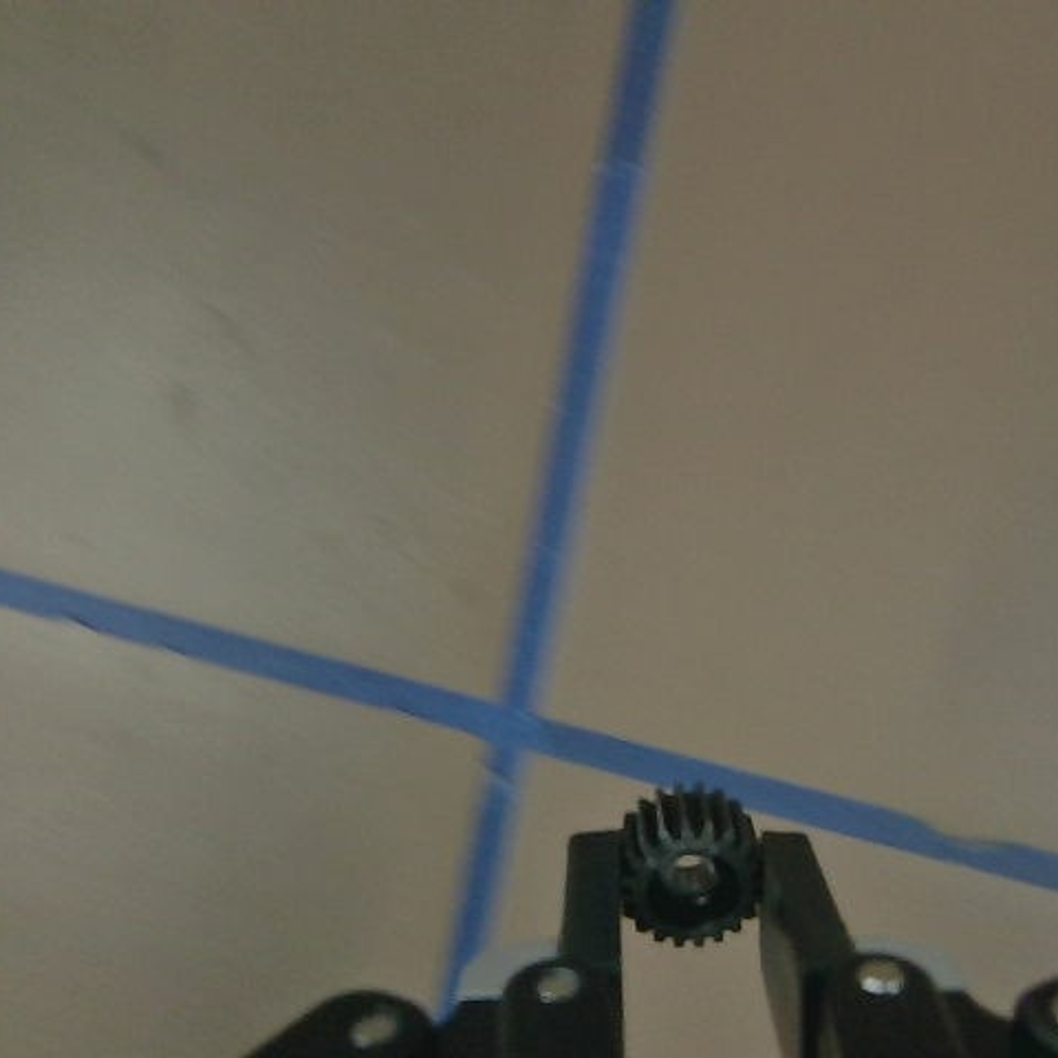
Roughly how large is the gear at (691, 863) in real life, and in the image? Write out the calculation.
Actual span ≈ 2.0 cm
Edge pixels: (691, 790), (691, 940)
Span in the image = 940 − 790 = 150 px
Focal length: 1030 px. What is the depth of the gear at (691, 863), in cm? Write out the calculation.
Depth = focal length × actual span ÷ span in the image = 1030 × 2.0 ÷ 150 = 13.7 cm
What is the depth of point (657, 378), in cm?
24.0
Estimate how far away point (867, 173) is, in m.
0.23
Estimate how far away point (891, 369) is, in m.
0.23
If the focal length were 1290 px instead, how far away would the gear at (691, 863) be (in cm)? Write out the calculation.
Depth = focal length × actual span ÷ span in the image = 1290 × 2.0 ÷ 150 = 17.2 cm
